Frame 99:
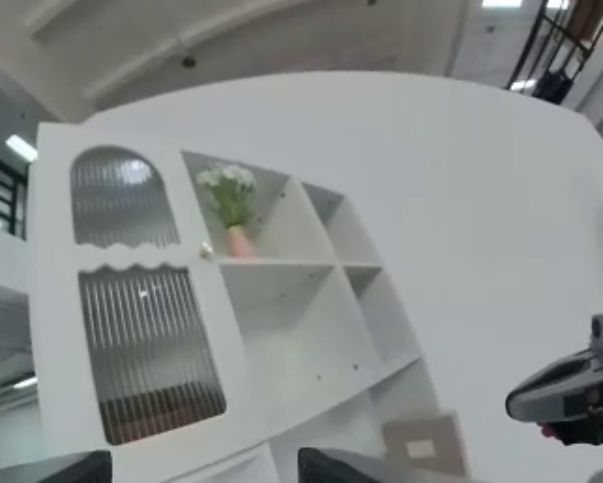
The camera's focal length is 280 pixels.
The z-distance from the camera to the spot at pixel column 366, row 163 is 1.3 m.
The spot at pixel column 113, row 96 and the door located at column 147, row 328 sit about 5.1 m from each other.
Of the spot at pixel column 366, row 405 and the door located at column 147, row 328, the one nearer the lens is the door located at column 147, row 328.
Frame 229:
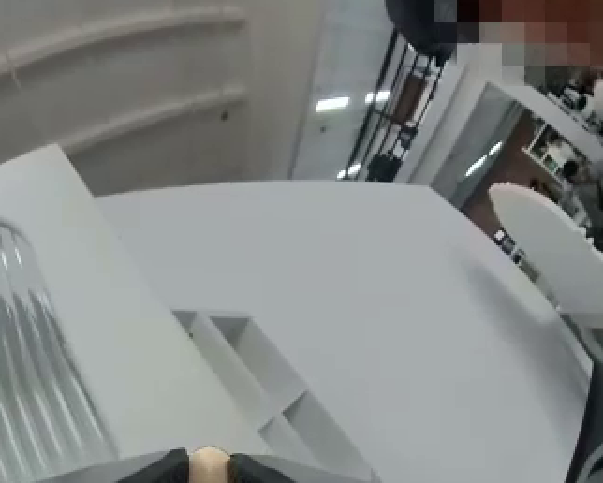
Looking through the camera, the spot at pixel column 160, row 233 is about 1.3 m away.
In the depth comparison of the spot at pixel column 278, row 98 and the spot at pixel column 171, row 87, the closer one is the spot at pixel column 171, row 87.
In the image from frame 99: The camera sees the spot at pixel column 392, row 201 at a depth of 1.2 m.
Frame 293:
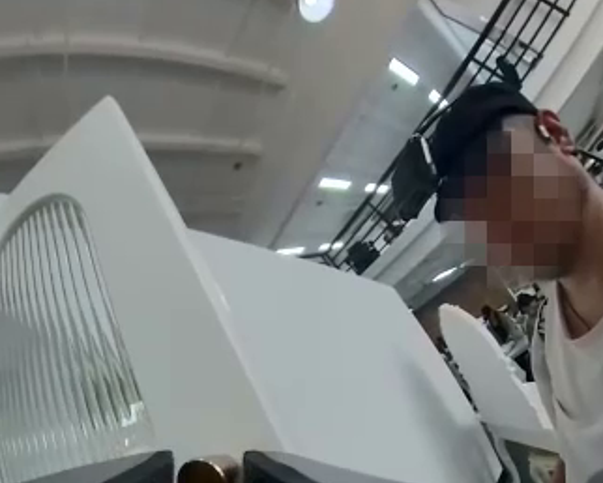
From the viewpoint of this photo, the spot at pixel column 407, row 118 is 5.9 m away.
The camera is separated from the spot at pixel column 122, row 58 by 3.3 m.
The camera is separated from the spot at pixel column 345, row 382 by 1.4 m.
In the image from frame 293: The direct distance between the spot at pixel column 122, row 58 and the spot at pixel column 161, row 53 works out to 0.6 m.
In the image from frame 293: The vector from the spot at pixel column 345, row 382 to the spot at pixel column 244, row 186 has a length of 5.2 m.
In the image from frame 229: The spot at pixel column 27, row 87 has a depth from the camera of 2.5 m.
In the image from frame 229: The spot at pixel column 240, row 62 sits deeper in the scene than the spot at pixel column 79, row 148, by 1.5 m.
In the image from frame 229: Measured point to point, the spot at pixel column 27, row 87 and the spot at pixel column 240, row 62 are 3.5 m apart.
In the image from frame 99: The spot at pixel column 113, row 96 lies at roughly 3.9 m from the camera.
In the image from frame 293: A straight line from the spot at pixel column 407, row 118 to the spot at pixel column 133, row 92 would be 5.0 m long.
